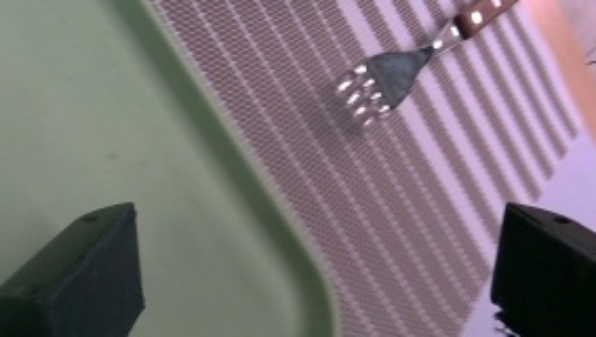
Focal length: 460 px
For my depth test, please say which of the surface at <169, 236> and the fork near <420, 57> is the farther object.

The fork near <420, 57>.

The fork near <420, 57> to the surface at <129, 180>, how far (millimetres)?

146mm.

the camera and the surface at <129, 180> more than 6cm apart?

Yes.

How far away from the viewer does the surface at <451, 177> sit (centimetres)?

21.8cm.

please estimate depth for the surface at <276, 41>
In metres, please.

0.171m.

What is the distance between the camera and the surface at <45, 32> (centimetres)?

12.1cm.

